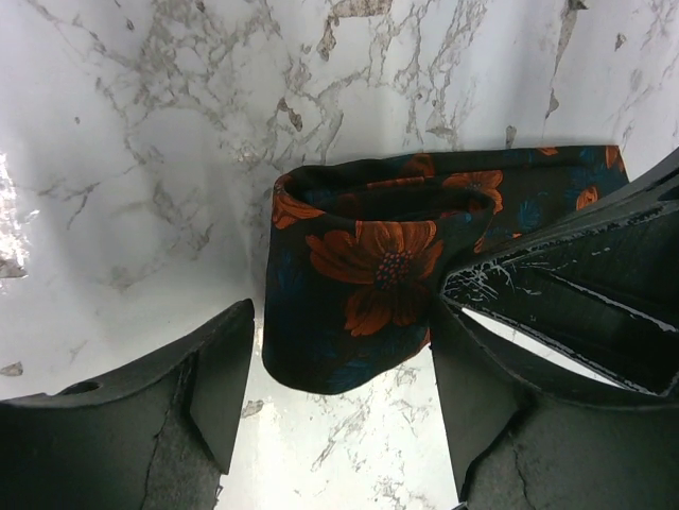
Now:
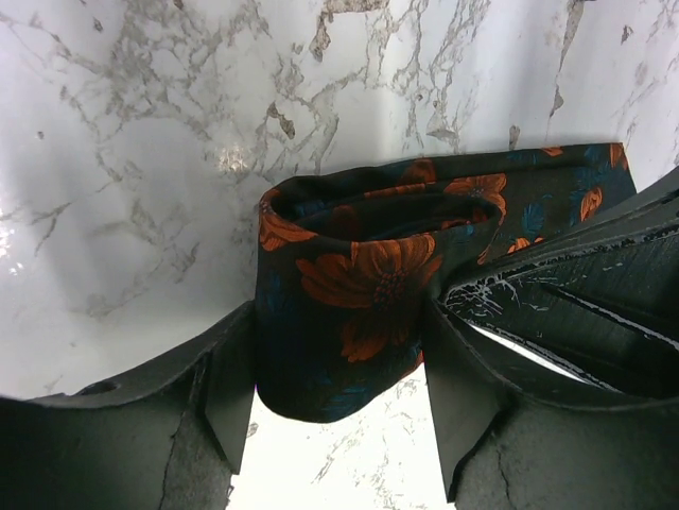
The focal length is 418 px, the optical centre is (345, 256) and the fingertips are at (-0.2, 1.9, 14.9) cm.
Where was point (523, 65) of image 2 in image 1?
[519, 68]
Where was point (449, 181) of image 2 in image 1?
[447, 175]
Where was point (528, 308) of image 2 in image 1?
[522, 292]
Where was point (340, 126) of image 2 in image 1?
[344, 121]
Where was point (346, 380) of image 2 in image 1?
[349, 354]
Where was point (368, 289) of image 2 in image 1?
[371, 266]
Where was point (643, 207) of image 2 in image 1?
[629, 196]
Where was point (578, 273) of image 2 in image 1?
[569, 258]
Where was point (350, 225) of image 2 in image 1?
[355, 211]
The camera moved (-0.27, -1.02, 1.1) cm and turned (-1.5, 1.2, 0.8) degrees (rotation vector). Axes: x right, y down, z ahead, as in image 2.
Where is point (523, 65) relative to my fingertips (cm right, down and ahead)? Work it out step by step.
Same point in image 1: (519, 68)
Lens distortion: small
With the camera's turn undone = (519, 68) rotated by (1.5, -1.2, -0.8) degrees = (508, 54)
Shift in x = 508 - 523 = -15 px
Pixels from centre = 508 - 345 = 163 px
Depth = (focal length * move right - pixels from centre * move ahead) / shift = (418 * (-0.27) - 163 * 1.1) / (-15) = (-112.86 - 179.3) / (-15) = -292.16 / (-15) = 19.5 cm
Right of the camera = (x - centre x) * depth / focal length = (523 - 345) * 19.5 / 418 = 8.3 cm
Down from the camera = (y - centre y) * depth / focal length = (65 - 256) * 19.5 / 418 = -8.9 cm
From the fingertips = (right, down, depth) - fingertips = (8.3, -8.9, 19.5) - (-0.2, 1.9, 14.9) = (8.5, -10.8, 4.6) cm
Between the fingers? no
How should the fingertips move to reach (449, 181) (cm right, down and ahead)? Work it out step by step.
Same point in image 1: (447, 175)
Lens distortion: small
With the camera's turn undone = (447, 175) rotated by (1.5, -1.2, -0.8) degrees = (437, 163)
Shift in y = 163 - 181 = -18 px
Pixels from centre = 163 - 256 = -93 px
Depth = (focal length * move down - pixels from centre * move ahead) / shift = (418 * (-1.02) - (-93) * 1.1) / (-18) = (-426.36 - (-102.3)) / (-18) = -324.06 / (-18) = 18.0 cm
Right of the camera = (x - centre x) * depth / focal length = (449 - 345) * 18.0 / 418 = 4.5 cm
Down from the camera = (y - centre y) * depth / focal length = (181 - 256) * 18.0 / 418 = -3.2 cm
From the fingertips = (right, down, depth) - fingertips = (4.5, -3.2, 18.0) - (-0.2, 1.9, 14.9) = (4.7, -5.1, 3.1) cm
Between the fingers? no
